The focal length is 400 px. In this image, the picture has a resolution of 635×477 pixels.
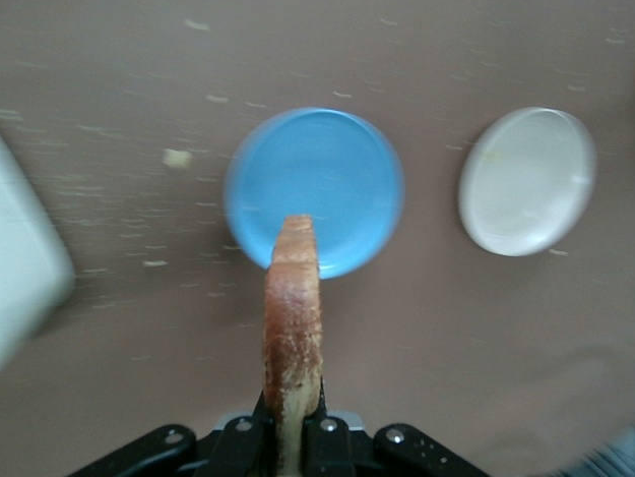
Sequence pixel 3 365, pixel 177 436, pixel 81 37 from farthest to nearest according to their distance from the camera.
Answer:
pixel 3 365 → pixel 81 37 → pixel 177 436

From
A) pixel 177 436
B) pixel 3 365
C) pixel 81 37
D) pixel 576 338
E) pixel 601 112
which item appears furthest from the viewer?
pixel 576 338

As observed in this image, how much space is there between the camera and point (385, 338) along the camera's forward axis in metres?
0.570

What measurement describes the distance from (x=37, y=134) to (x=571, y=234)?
2.324 ft

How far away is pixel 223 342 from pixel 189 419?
12.4 cm

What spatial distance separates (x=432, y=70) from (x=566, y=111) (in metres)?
0.215

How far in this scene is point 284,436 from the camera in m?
0.123

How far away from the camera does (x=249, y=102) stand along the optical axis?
420mm

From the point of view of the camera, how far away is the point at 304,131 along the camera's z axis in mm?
434

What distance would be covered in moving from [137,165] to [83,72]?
3.73 inches

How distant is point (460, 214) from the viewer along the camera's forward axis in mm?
535

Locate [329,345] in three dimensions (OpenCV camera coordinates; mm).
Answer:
(17, 149, 547)

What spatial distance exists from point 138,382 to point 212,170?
28.1cm

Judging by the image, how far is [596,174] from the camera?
1.909ft

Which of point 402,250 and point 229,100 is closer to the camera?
point 229,100

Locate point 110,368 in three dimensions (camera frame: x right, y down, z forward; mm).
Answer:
(-250, 157, 469)

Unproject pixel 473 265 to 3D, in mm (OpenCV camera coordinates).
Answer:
(229, 40, 572)

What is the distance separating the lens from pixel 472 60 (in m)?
0.474

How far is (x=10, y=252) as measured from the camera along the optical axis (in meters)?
0.335

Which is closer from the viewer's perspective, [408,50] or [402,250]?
[408,50]

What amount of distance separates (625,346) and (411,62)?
0.682 meters

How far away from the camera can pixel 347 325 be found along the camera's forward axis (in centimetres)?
54.5
